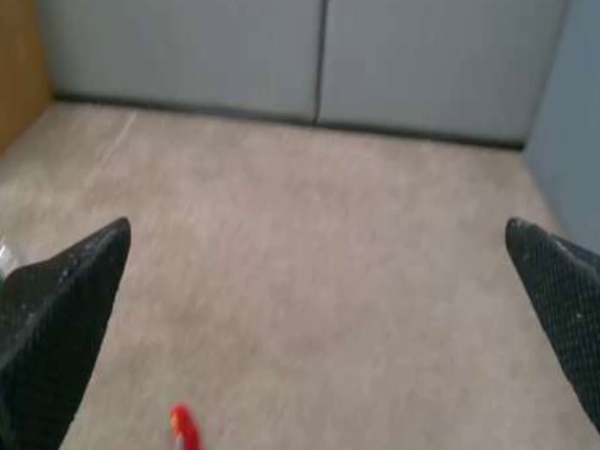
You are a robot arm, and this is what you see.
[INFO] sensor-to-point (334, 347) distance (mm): 492
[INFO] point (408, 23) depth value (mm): 766
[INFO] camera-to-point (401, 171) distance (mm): 781
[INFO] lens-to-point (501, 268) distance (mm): 611
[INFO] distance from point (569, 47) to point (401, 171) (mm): 303
